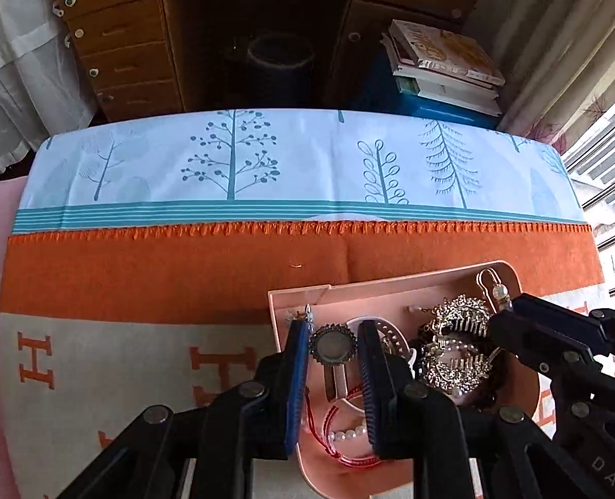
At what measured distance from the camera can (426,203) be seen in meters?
0.262

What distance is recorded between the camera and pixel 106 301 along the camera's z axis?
20.2 centimetres

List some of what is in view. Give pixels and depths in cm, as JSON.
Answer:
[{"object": "pale blue sheet", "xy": [289, 167], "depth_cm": 25.9}, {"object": "gold comb", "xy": [466, 375], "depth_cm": 19.7}, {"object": "wooden dresser", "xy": [207, 8], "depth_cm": 80.7}, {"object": "cream blanket", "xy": [136, 366], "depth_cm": 18.9}]

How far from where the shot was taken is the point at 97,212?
22.6cm

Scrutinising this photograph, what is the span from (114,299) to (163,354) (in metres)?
0.058

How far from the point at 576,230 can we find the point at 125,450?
17.23 inches

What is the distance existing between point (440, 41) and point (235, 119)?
0.576 meters

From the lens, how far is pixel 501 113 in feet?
1.935

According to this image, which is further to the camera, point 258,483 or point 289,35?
point 289,35

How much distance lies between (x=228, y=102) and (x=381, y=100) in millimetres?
677

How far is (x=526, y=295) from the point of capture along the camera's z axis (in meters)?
0.131

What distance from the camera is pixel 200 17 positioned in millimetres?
797

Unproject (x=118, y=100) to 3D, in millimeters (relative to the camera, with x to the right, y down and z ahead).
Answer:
(-683, -527, 880)

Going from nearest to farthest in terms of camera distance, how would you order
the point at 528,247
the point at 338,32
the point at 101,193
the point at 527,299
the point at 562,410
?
the point at 562,410 → the point at 527,299 → the point at 101,193 → the point at 528,247 → the point at 338,32

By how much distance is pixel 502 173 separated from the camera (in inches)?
11.40

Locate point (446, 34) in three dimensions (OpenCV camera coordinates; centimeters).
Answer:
(32.5, -52.2, 57.2)

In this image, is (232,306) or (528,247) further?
(528,247)

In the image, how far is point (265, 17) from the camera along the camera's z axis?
895mm
